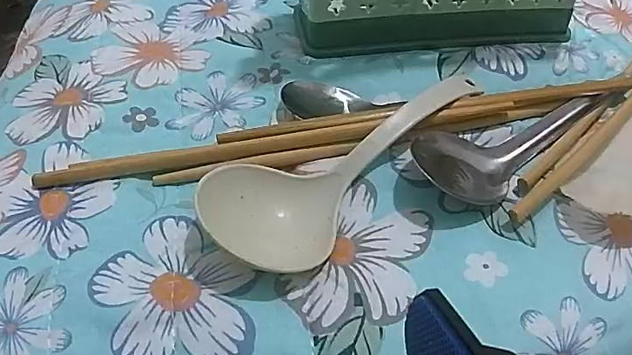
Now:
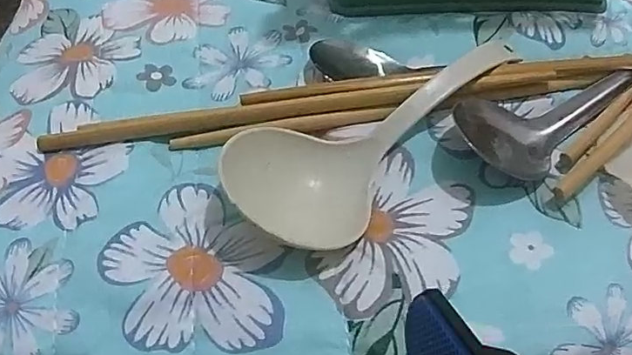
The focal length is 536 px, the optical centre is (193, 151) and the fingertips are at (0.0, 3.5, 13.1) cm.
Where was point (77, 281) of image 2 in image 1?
[69, 304]
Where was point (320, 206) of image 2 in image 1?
[288, 234]
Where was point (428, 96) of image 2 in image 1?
[389, 130]
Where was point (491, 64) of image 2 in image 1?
[452, 98]
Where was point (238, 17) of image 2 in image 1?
[217, 62]
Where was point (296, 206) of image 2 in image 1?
[267, 234]
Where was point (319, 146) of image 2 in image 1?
[288, 180]
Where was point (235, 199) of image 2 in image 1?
[211, 229]
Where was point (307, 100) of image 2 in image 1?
[279, 138]
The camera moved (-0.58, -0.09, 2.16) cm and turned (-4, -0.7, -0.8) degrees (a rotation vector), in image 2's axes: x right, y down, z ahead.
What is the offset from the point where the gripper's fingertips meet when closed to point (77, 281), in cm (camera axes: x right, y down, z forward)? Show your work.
Same point in image 1: (69, 304)
Lens distortion: too large to triangulate
Depth by eye ≈ 18.7 cm
Right of the camera ≈ -4.2 cm
Down from the camera ≈ 4.7 cm
Offset = (right, down, depth) - fingertips = (-4.2, 4.7, 18.7) - (0.0, 3.5, 13.1) = (-4.2, 1.2, 5.6) cm
Would the fingertips close on that exact spot? no
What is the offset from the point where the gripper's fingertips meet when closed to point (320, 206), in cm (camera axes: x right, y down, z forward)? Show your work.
Same point in image 1: (288, 234)
Lens distortion: small
Without the rotation = (288, 234) rotated by (4, 0.7, 0.8) degrees = (293, 198)
Parallax in x = 293 - 320 = -27 px
Pixels from centre = 293 - 193 = 100 px
Depth = (focal length × move right - pixels from centre × move ahead) / parallax = (536 × (-0.58) - 100 × 2.16) / (-27) = (-310.88 - 216) / (-27) = -526.88 / (-27) = 19.5 cm
Right of the camera ≈ 4.8 cm
Down from the camera ≈ 2.1 cm
Offset = (right, down, depth) - fingertips = (4.8, 2.1, 19.5) - (0.0, 3.5, 13.1) = (4.8, -1.4, 6.4) cm
Would the fingertips close on that exact spot? no
